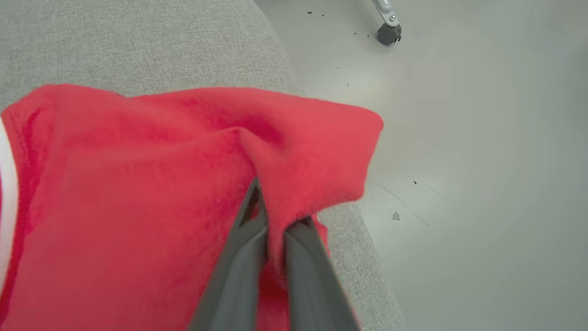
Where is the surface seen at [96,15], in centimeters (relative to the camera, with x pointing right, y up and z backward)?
(-16.8, 12.9, -22.4)

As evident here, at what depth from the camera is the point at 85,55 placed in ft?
0.689

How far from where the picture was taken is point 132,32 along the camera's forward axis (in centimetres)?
22.5

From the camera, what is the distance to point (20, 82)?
0.616 ft

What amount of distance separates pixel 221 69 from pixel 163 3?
8.9 cm

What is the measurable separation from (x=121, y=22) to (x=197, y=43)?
0.232 ft

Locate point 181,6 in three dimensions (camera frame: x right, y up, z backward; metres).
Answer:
(-0.097, 0.139, -0.239)

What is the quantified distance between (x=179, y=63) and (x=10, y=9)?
152 millimetres

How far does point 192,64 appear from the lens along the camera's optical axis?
0.222 m

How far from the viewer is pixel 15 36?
7.75 inches

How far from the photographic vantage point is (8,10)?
0.664 ft

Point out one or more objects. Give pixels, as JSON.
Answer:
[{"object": "pale smooth floor", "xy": [473, 124]}, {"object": "garment", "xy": [120, 213]}]

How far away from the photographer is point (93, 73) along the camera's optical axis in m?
0.207

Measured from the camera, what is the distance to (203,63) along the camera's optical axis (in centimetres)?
22.2

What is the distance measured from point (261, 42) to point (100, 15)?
0.142m
